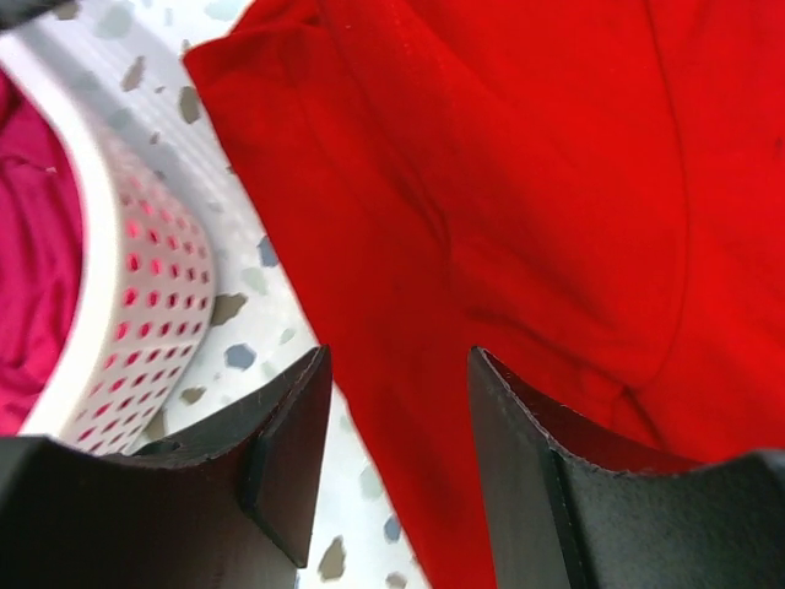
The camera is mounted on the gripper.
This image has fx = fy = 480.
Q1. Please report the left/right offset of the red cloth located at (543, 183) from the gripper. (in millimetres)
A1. right 51 mm

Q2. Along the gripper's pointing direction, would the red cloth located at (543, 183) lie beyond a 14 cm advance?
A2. no

